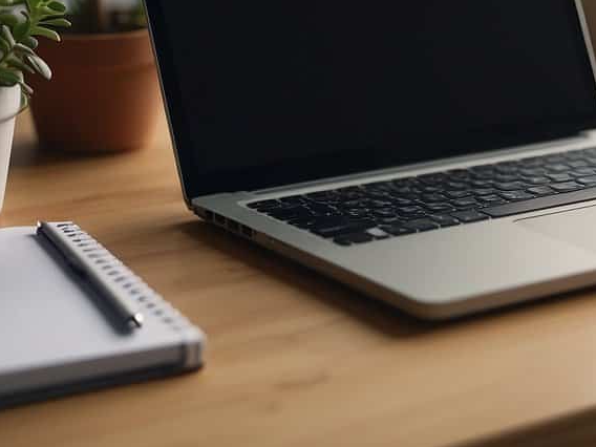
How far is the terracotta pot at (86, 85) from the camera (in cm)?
98.3
